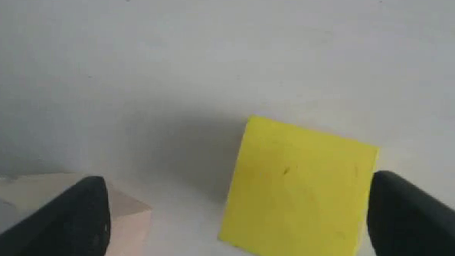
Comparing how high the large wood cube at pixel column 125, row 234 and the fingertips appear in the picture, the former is lower.
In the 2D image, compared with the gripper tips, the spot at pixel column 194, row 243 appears lower.
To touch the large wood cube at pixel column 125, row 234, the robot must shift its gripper 0.067 metres left, 0.088 metres down and 0.090 metres forward.
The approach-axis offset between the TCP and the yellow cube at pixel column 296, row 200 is 0.035 metres.
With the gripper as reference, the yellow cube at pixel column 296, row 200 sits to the right.
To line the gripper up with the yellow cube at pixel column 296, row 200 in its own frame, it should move 0.025 metres right and 0.025 metres down.
